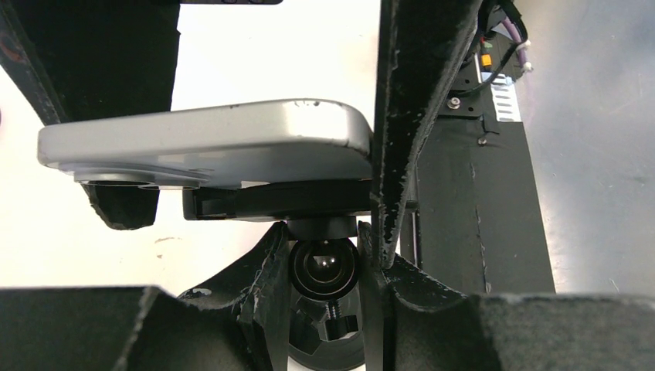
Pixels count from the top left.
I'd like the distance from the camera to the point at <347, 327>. 123mm
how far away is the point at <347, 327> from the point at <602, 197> 371mm
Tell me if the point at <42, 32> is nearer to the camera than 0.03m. no
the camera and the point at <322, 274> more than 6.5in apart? no
